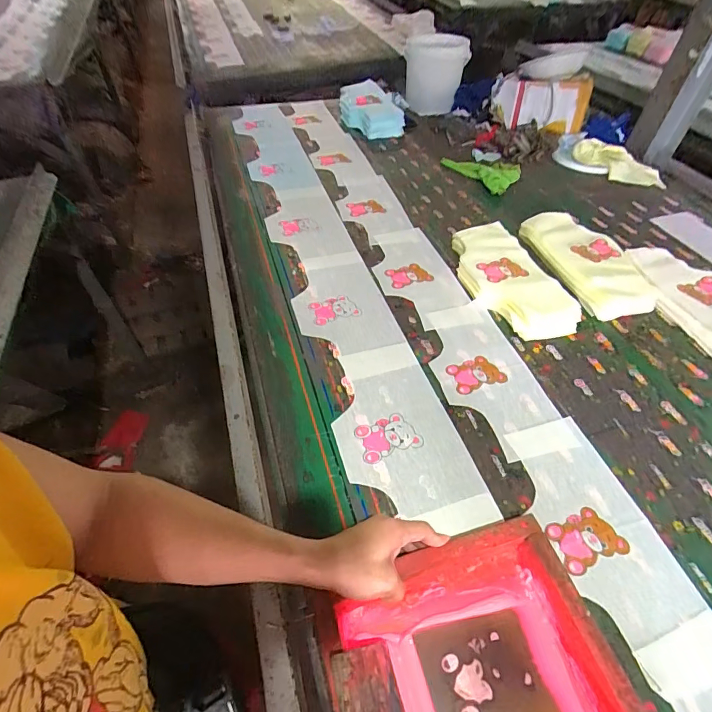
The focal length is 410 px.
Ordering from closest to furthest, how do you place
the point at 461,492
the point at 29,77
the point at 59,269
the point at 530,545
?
the point at 530,545, the point at 461,492, the point at 59,269, the point at 29,77

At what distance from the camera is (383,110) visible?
125.7cm

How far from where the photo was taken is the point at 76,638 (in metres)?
0.250

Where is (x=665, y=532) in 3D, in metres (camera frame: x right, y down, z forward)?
(0.378, 0.216, 0.500)

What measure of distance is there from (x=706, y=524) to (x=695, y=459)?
3.75 inches

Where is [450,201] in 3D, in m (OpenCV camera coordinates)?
(0.235, -0.386, 1.021)

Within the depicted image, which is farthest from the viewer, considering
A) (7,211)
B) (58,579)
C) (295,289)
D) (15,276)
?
(7,211)

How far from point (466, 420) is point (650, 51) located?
101.18 inches

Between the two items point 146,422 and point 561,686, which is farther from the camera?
point 146,422

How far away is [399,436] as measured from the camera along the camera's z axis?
585 millimetres

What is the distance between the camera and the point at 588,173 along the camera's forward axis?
1.120 m

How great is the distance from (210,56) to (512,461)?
2.245 m

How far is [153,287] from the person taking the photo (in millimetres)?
2101

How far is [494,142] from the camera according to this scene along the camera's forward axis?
124.0 centimetres

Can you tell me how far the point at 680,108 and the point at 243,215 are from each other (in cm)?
123.5

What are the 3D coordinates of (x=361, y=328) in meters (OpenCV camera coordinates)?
(0.010, -0.048, 0.718)

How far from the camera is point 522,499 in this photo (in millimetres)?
527

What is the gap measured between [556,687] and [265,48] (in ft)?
7.231

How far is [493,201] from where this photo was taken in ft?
3.253

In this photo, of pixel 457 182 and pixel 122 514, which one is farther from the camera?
pixel 457 182

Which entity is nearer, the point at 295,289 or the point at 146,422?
the point at 295,289

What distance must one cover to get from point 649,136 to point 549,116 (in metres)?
0.289

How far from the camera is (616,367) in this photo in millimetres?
668
